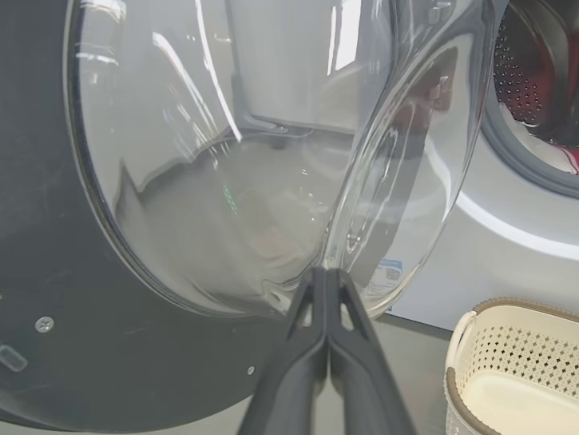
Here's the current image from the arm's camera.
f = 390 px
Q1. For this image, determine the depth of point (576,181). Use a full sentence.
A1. Seen from the camera, point (576,181) lies at a depth of 421mm.

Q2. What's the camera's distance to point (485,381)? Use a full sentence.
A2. Point (485,381) appears at a camera distance of 531mm.

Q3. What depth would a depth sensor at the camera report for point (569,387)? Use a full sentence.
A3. Point (569,387) appears at a camera distance of 500mm.

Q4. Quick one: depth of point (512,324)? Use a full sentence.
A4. Point (512,324) has a depth from the camera of 501mm.

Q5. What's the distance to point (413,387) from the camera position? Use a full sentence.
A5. The depth at point (413,387) is 560mm.

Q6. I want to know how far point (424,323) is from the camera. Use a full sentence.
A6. Along the camera's viewing axis, point (424,323) is 653mm out.

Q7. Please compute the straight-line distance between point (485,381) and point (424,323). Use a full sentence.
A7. The distance from point (485,381) to point (424,323) is 142mm.

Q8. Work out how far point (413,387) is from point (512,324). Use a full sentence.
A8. Measured point to point, point (413,387) and point (512,324) are 172mm apart.

